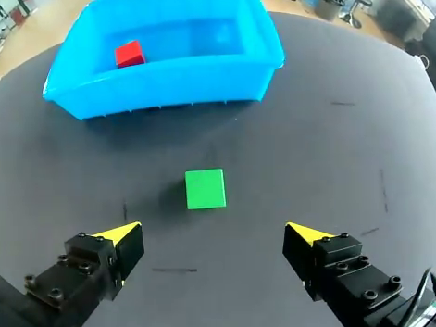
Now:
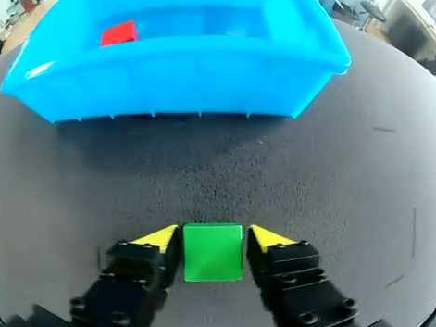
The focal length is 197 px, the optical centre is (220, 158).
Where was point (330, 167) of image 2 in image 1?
[291, 133]
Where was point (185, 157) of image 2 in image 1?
[184, 134]
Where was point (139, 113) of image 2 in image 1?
[150, 107]
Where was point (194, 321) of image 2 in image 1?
[197, 255]
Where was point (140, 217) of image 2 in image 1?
[155, 177]
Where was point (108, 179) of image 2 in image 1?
[131, 154]
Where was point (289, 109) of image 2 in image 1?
[252, 95]
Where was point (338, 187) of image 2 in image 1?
[298, 148]
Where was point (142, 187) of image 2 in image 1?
[156, 156]
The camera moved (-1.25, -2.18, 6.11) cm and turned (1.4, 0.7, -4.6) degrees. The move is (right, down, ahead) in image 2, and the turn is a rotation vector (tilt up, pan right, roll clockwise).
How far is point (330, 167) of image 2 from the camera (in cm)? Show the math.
Match in image 1: (291, 133)
Lens distortion: too large to triangulate
Depth ≈ 13.4 cm
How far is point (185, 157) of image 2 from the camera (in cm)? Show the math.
Match in image 1: (184, 134)
Lens distortion: small
With the camera's turn undone = (184, 134) rotated by (-1.4, -0.7, 4.6) degrees = (183, 136)
Disparity in y = 136 - 157 = -21 px
Pixels from centre = 136 - 158 = -22 px
Depth = (focal length · move down - pixels from centre · move ahead) / disparity = (197 · (-2.18) - (-22) · 6.11) / (-21) = (-429.46 - (-134.42)) / (-21) = -295.04 / (-21) = 14.0 cm
